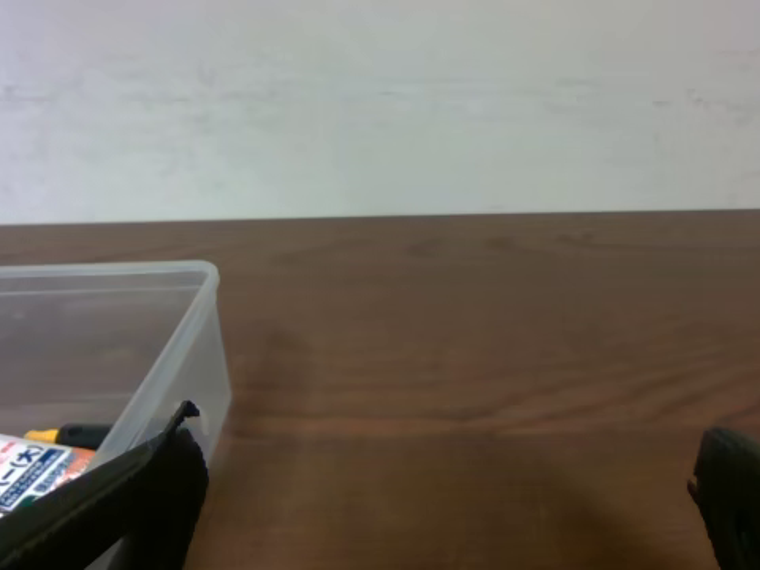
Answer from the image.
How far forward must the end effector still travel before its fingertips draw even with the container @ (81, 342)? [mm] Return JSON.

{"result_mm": 208}

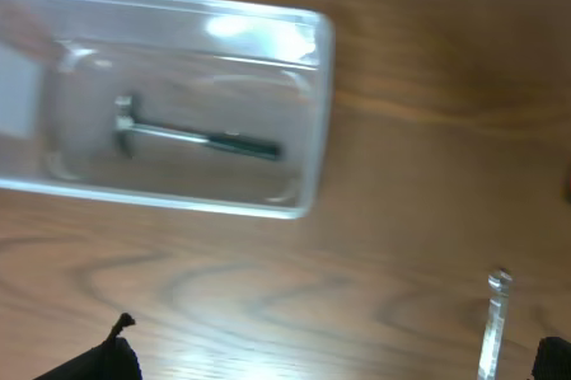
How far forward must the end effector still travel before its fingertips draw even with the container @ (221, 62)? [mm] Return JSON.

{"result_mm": 417}

